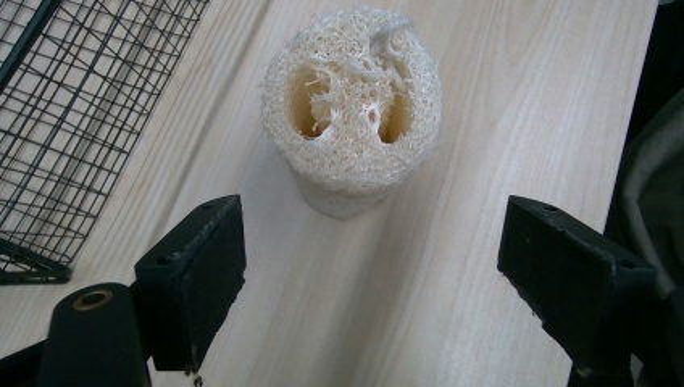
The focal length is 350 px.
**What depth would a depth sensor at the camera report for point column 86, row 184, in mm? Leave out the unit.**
197

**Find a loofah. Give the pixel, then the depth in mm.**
column 352, row 113, 114 millimeters

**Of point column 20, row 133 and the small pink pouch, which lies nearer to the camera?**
not in view

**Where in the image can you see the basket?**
column 55, row 121

